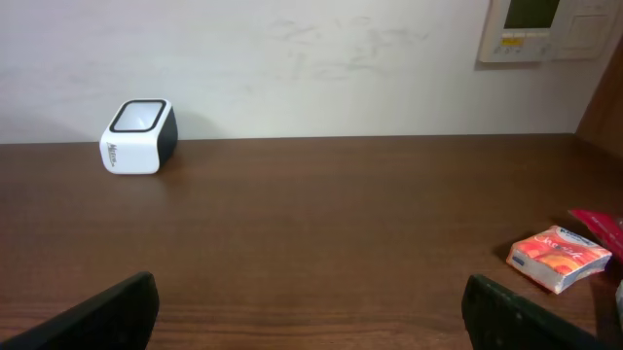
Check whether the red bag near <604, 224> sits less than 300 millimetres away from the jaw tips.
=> no
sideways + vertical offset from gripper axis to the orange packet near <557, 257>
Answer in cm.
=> right: 24, down: 13
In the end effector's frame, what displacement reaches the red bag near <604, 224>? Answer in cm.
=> right: 32, down: 12, forward: 22
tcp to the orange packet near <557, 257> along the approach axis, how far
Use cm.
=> 17
